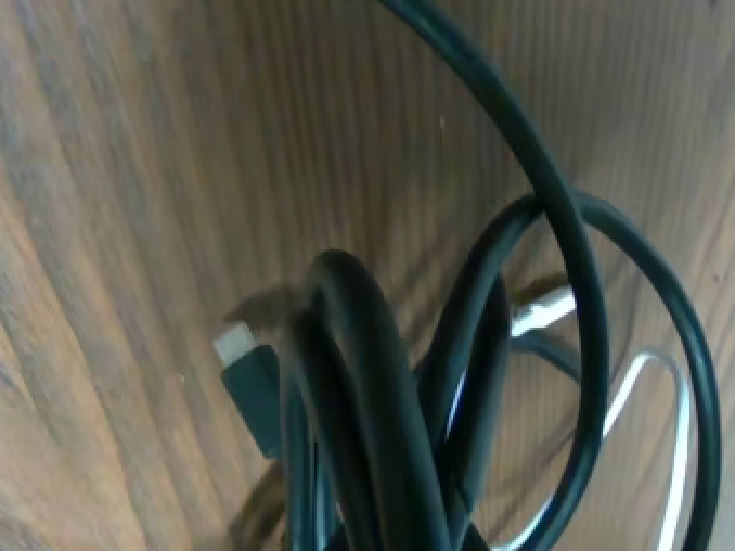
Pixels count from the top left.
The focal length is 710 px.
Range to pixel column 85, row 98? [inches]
4.6in
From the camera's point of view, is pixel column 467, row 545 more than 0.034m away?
yes
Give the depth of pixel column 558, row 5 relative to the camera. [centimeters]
14.9cm
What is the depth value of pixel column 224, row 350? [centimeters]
15.4cm
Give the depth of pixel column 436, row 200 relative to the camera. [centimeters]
16.0cm
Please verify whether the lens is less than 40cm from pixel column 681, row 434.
yes
